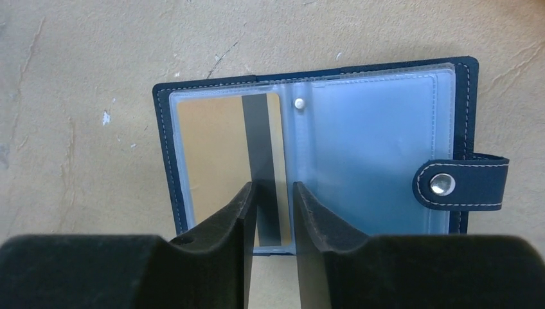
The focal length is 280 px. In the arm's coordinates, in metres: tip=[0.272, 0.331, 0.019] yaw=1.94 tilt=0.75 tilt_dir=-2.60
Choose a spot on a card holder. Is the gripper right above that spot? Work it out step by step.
Card holder: pixel (357, 130)
Going straight down, the gripper lands at: (274, 187)
Gap right in the picture ≈ 0.042 m
Gap up in the picture ≈ 0.031 m
Picture right, in the arm's axes = (cos(yaw), sin(yaw)) = (cos(1.94), sin(1.94)) = (-0.361, 0.933)
Picture up, in the arm's axes = (-sin(yaw), cos(yaw)) = (-0.933, -0.361)
Move = gap right × picture right + gap up × picture up = 0.042 × (-0.361, 0.933) + 0.031 × (-0.933, -0.361) = (-0.044, 0.028) m
Target = tip + move = (0.272, 0.331) + (-0.044, 0.028) = (0.228, 0.359) m
Length of the move = √((-0.044)² + 0.028²) = 0.052 m
Lined up (within 0.02 m)? 0.052 ≥ 0.02, so no
